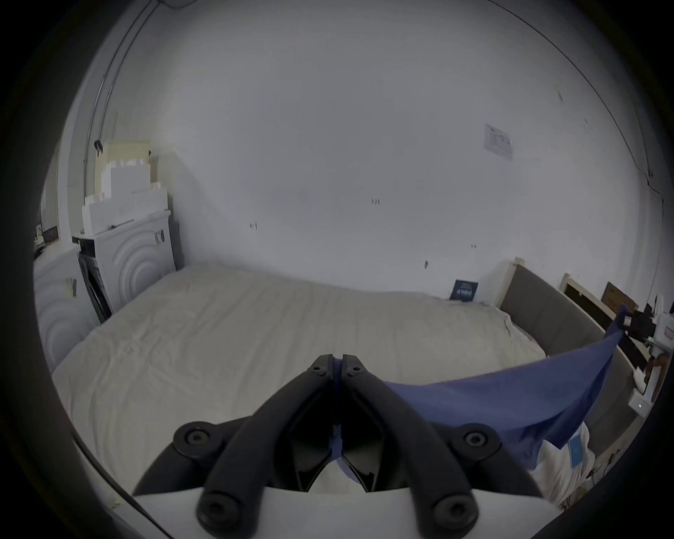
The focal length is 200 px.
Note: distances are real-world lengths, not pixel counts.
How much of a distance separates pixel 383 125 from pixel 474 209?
25.21 inches

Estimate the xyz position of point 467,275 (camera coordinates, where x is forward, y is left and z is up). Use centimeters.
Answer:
(102.1, -76.8, -3.5)

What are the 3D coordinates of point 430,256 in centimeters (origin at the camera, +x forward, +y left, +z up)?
(100.3, -50.6, 7.2)

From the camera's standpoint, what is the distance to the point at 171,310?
2.061ft

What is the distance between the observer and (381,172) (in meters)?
0.869

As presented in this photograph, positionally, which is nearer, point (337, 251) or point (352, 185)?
point (352, 185)

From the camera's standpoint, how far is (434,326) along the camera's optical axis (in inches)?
30.85

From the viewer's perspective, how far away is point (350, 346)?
646mm

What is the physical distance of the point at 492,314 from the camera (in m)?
0.881

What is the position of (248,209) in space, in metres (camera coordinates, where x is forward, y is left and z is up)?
(0.994, 0.489, 0.333)

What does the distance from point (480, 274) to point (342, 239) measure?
0.863 metres

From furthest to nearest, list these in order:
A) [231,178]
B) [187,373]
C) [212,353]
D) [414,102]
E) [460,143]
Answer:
[231,178] → [460,143] → [414,102] → [212,353] → [187,373]

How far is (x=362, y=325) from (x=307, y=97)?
1109mm

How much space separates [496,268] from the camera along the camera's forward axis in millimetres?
979

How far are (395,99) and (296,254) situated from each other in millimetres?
978

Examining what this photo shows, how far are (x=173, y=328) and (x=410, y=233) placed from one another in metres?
1.137

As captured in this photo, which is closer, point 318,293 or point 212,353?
point 212,353

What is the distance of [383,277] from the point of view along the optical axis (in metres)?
1.070

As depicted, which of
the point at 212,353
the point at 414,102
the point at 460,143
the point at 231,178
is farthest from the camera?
the point at 231,178

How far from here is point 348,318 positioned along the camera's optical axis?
0.797 meters

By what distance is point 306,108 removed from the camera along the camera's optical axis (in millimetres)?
765

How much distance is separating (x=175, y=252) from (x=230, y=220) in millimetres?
554

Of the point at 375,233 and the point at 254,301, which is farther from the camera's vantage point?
the point at 375,233
